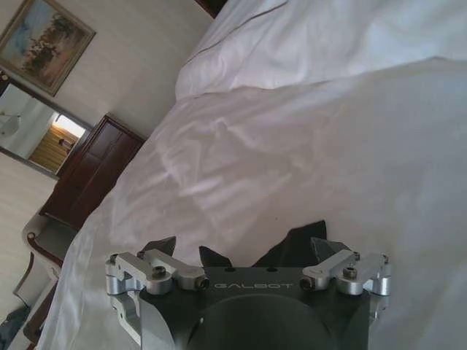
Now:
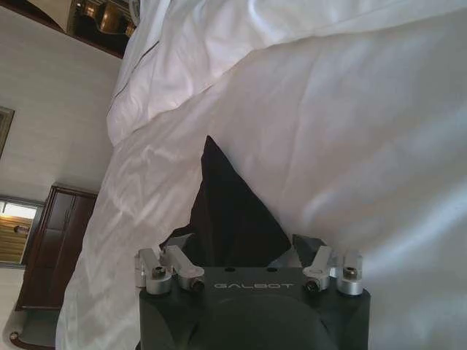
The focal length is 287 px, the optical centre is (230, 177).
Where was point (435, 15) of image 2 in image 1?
out of view
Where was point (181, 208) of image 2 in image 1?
[246, 208]
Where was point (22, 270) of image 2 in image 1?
[55, 181]
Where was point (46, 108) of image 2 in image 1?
[124, 39]
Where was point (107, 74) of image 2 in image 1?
[191, 25]
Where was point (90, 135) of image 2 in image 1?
[155, 80]
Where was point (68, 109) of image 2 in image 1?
[144, 47]
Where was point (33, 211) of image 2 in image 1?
[82, 130]
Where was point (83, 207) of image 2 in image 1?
[125, 145]
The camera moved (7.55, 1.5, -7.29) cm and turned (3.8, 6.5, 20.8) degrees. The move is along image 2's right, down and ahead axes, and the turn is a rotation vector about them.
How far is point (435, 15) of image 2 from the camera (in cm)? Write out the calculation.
Same point in image 1: out of view, so can't triangulate
Estimated depth ≈ 16.9 cm
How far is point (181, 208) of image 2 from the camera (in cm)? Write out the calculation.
Same point in image 1: (246, 208)
Lens distortion: small
Without the rotation = (246, 208) rotated by (-3.8, -6.5, -20.8) degrees = (228, 225)
Parallax in x = 228 − 181 = 47 px
Pixels from centre = 228 − 230 = -2 px
Depth = (focal length × move right − pixels from centre × move ahead) ÷ parallax = (287 × 7.55 − (-2) × (-7.29)) ÷ 47 = (2166.85 − 14.58) ÷ 47 = 2152.27 ÷ 47 = 45.8 cm
